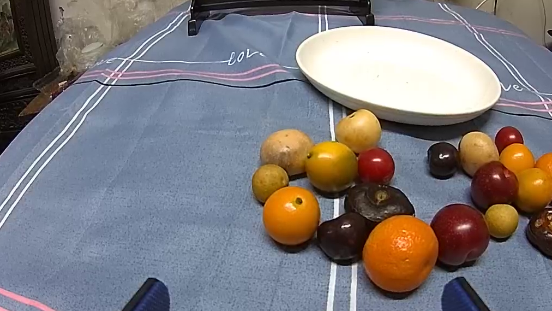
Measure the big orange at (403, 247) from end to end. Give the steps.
Physical size ≈ 4.5 cm
Edge pixels: (379, 288), (420, 219)
Apparent size = √((420 - 379)² + (288 - 219)²) = 80 px
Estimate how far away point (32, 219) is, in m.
0.224
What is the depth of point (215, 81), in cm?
39.3
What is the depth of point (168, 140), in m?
0.308
